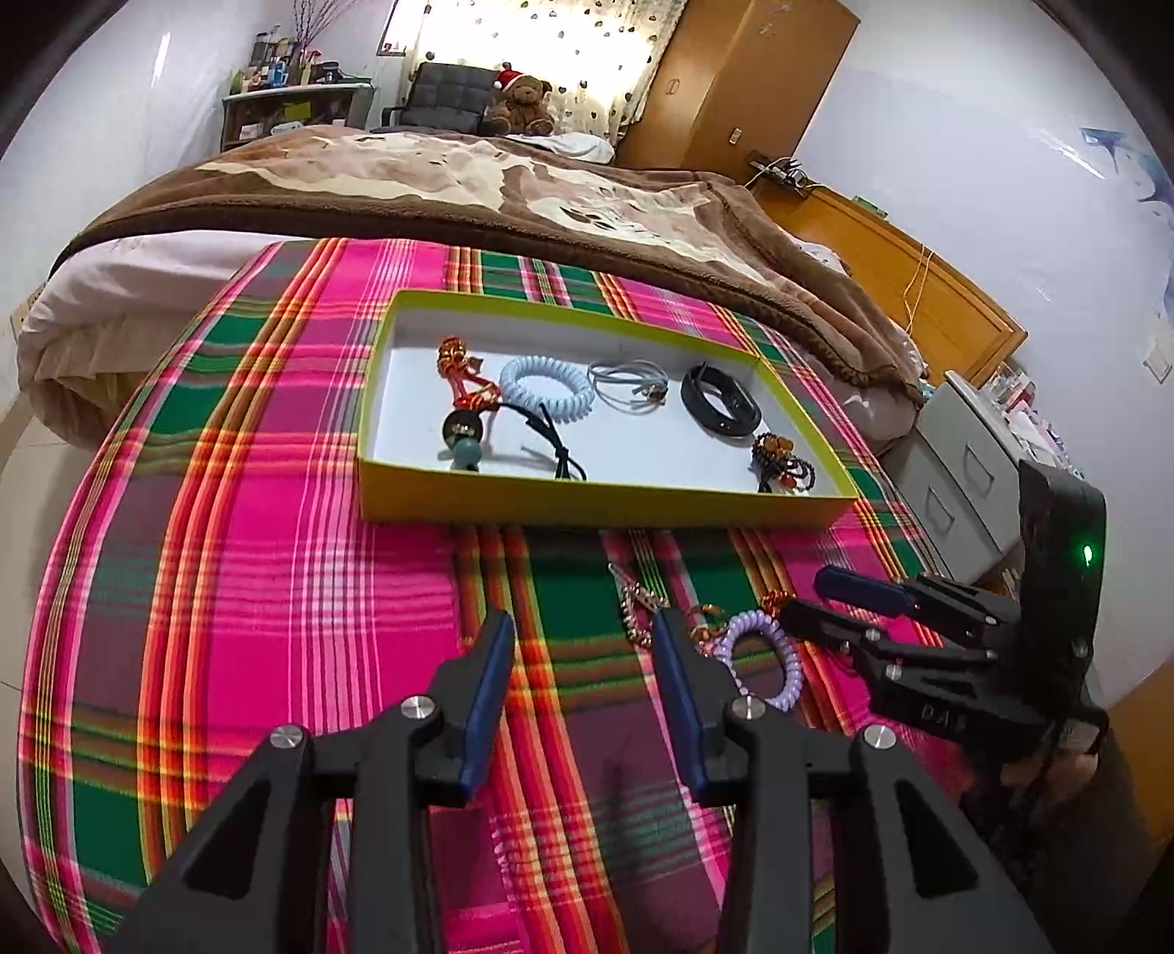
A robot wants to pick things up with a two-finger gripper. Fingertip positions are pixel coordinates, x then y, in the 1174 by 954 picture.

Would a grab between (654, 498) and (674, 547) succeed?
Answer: Yes

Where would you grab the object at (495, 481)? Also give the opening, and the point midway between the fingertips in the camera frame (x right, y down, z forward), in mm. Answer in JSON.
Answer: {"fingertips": [[655, 481], [675, 568]], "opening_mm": 51, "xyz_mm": [40, 8, 210]}

